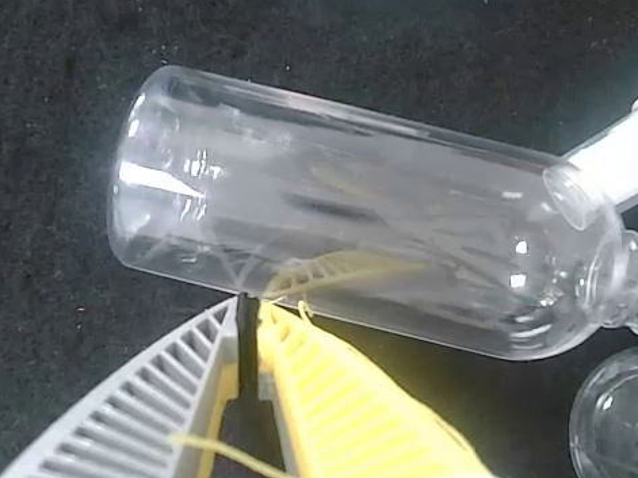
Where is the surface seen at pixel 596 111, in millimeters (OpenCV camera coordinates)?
(72, -33, 159)

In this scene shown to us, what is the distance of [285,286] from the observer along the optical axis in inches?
5.06

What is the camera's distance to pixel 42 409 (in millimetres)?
152

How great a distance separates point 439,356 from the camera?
0.152 metres

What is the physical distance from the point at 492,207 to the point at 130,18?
0.368 feet

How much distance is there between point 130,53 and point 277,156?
72 mm

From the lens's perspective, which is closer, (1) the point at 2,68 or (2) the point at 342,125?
(2) the point at 342,125

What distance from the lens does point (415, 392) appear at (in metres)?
0.151

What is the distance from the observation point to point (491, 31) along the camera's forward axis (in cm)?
16.4

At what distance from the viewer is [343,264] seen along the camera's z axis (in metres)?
0.124

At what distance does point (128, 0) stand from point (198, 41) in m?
0.024

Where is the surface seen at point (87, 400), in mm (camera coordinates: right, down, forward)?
(-35, 25, 95)

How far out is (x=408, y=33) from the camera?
0.541 ft

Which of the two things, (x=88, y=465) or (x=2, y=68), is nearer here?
(x=88, y=465)

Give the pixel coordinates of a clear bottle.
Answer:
(393, 239)

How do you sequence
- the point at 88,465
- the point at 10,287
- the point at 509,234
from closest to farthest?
the point at 88,465, the point at 509,234, the point at 10,287

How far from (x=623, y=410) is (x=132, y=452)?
0.115 m

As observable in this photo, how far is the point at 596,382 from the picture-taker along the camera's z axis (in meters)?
0.149
